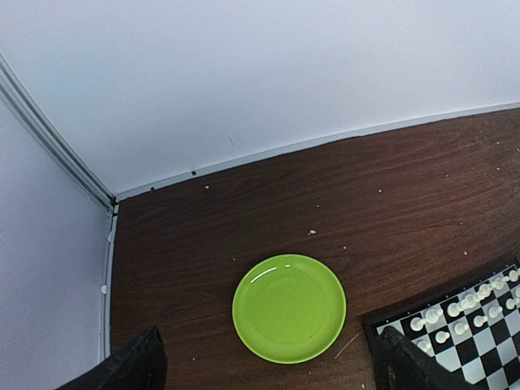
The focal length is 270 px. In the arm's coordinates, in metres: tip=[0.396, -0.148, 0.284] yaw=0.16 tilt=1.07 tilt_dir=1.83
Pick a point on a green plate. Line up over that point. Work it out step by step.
Green plate: pixel (289, 302)
Spot straight below the gripper: (304, 367)
Error right in the picture: about -0.017 m
Error up in the picture: about 0.089 m
Picture right, in the arm's axes = (cos(yaw), sin(yaw)) = (cos(0.16), sin(0.16)) = (0.987, 0.159)
Picture up, in the arm's axes = (-sin(yaw), cos(yaw)) = (-0.159, 0.987)
Move = error right * picture right + error up * picture up = -0.017 * (0.987, 0.159) + 0.089 * (-0.159, 0.987) = (-0.031, 0.085) m
New position = tip + move = (0.396, -0.148) + (-0.031, 0.085) = (0.365, -0.063) m
Distance to move = sqrt((-0.031)^2 + 0.085^2) = 0.090 m
Already lined up (within 0.02 m)? 0.090 >= 0.02, so no
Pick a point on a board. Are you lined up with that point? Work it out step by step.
Board: pixel (483, 355)
Spot straight below the gripper: (304, 367)
Error right in the picture: about 0.245 m
Error up in the picture: about -0.026 m, after correcting for the viewing angle (in raw pixels, the point is above the landing spot)
Picture right, in the arm's axes = (cos(yaw), sin(yaw)) = (cos(0.16), sin(0.16)) = (0.987, 0.159)
Picture up, in the arm's axes = (-sin(yaw), cos(yaw)) = (-0.159, 0.987)
Move = error right * picture right + error up * picture up = 0.245 * (0.987, 0.159) + (-0.026) * (-0.159, 0.987) = (0.246, 0.013) m
New position = tip + move = (0.396, -0.148) + (0.246, 0.013) = (0.642, -0.135) m
Distance to move = sqrt(0.246^2 + 0.013^2) = 0.246 m
Lined up (within 0.02 m)? 0.246 >= 0.02, so no
